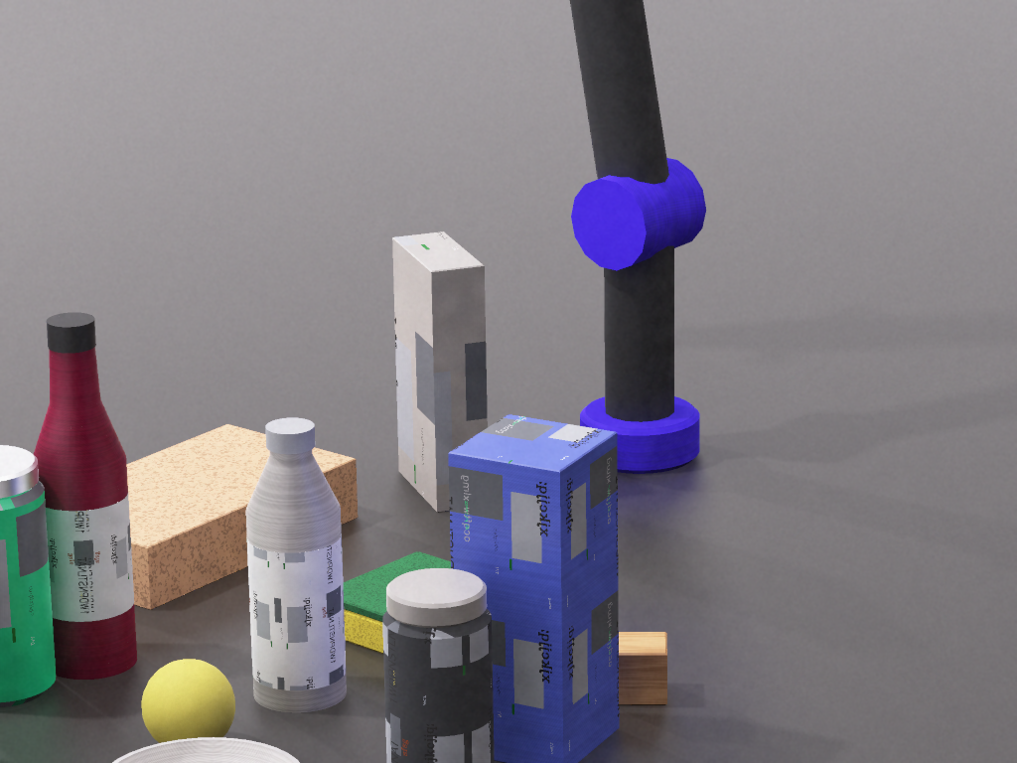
(1) Which is at a greater distance from the camera, point [894, 225] or the box at [437, 357]? Use a full sentence.
Solution: Depth comparison of point [894, 225] and the box at [437, 357]: the farther is point [894, 225].
(2) Find the depth of the cube at [643, 669]. Use a full sentence.
Solution: Looking through the camera, the cube at [643, 669] is about 2.21 metres away.
(3) Depth comparison between the jar at [438, 669] and point [989, 500]: which is farther? Use a full sentence.
Solution: Checking the jar at [438, 669] against point [989, 500], the farther from the camera turns out to be point [989, 500].
(4) How far does point [141, 53] lie from the point of view of this shot? Use a full sentence.
Solution: Point [141, 53] has a depth from the camera of 3.86 metres.
(5) Work out how far point [618, 649] is from the box at [437, 357]. Use a full sentence.
Solution: In the real scene, point [618, 649] and the box at [437, 357] are separated by 0.40 metres, point to point.
(6) distance from camera to point [618, 649]? Use a full sentence.
Solution: Along the camera's viewing axis, point [618, 649] is 2.17 metres out.
(7) Say how far the jar at [438, 669] is from the cube at [643, 669]. Use a full sentence.
Solution: Measured point to point, the jar at [438, 669] and the cube at [643, 669] are 0.21 metres apart.
